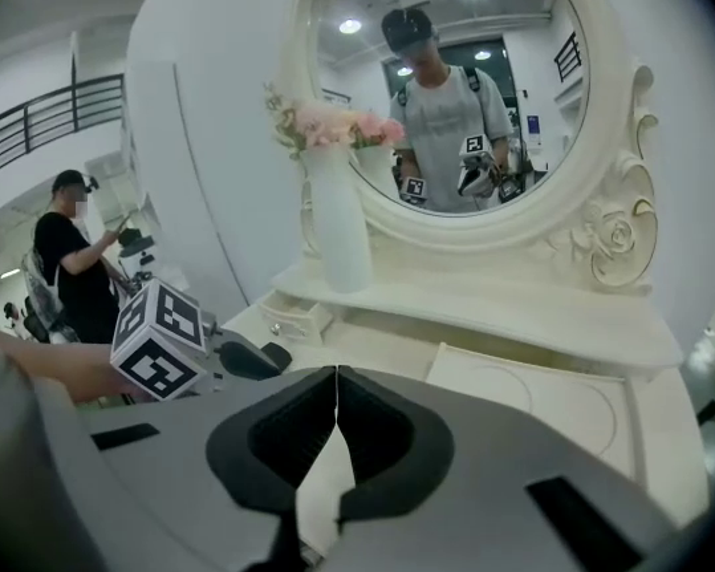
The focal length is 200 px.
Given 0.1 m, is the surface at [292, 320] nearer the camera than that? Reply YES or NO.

NO

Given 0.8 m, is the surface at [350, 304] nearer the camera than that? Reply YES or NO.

YES

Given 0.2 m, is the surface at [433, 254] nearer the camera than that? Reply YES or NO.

NO

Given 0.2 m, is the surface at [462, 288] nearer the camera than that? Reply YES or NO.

NO

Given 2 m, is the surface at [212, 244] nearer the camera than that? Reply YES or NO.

YES

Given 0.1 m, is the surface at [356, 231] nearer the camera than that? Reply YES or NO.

NO

